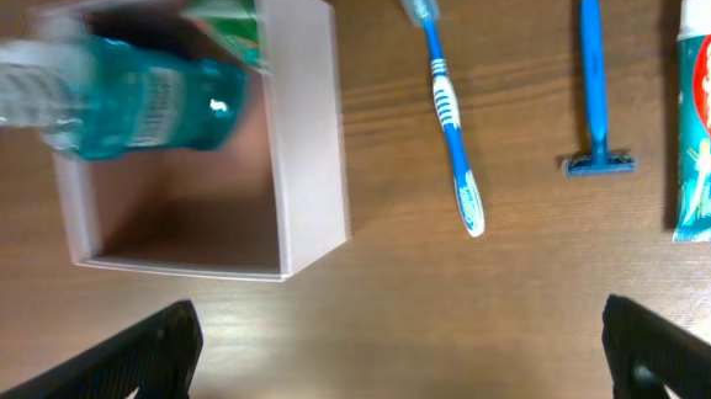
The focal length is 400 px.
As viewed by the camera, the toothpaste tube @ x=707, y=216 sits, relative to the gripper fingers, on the right.
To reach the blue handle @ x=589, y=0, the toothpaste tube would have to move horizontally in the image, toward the left.
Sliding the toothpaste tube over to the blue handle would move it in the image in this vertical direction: up.
